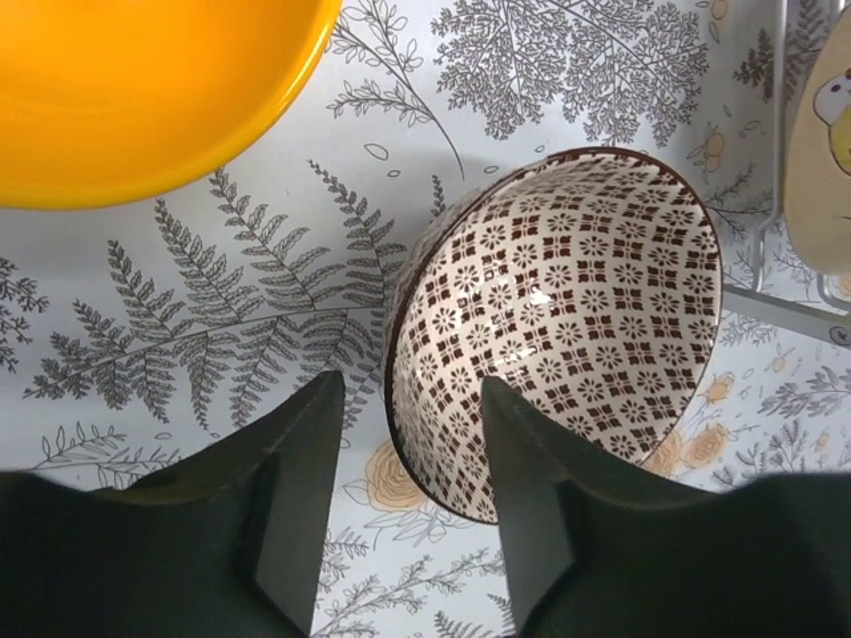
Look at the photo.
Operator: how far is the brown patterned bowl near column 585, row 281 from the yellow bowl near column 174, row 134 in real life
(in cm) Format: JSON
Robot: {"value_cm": 14.6}
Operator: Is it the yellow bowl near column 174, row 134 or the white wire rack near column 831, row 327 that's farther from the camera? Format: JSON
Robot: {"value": "white wire rack"}
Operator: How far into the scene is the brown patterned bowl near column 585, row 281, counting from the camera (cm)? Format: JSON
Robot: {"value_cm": 19.5}
